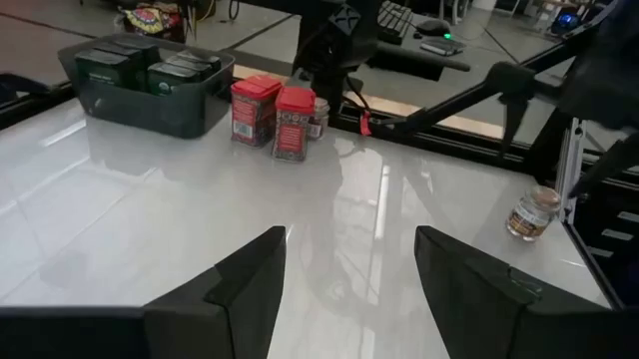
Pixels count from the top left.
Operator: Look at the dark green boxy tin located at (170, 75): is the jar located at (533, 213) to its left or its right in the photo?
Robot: right
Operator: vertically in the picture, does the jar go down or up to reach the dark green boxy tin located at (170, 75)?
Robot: up
